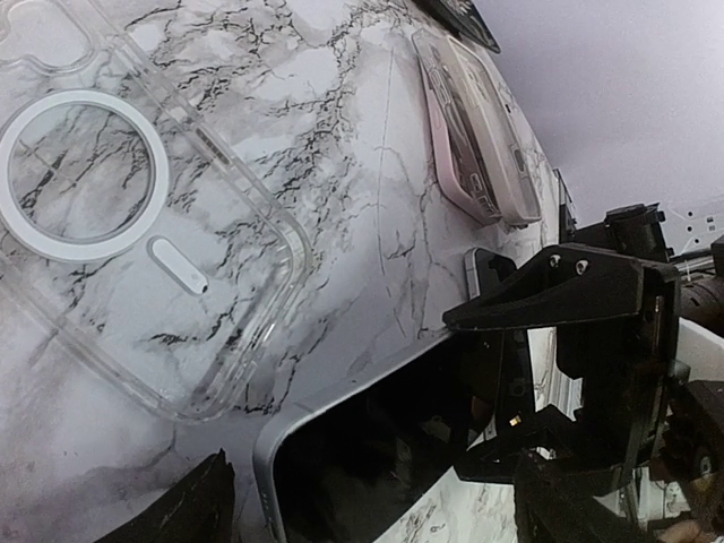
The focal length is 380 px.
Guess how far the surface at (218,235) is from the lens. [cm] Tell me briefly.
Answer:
In this image, the depth of the surface at (218,235) is roughly 11.6 centimetres.
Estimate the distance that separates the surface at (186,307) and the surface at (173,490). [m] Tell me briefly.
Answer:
The distance separating the surface at (186,307) and the surface at (173,490) is roughly 0.052 metres.
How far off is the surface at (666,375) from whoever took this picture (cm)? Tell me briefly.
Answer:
From the viewpoint of this photo, the surface at (666,375) is 13.3 centimetres away.
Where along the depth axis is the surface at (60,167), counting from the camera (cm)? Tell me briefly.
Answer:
The camera sees the surface at (60,167) at a depth of 8.0 centimetres.
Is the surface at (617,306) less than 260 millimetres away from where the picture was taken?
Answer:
yes
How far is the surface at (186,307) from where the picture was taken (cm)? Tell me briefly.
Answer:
In camera coordinates, the surface at (186,307) has a depth of 10.2 centimetres.
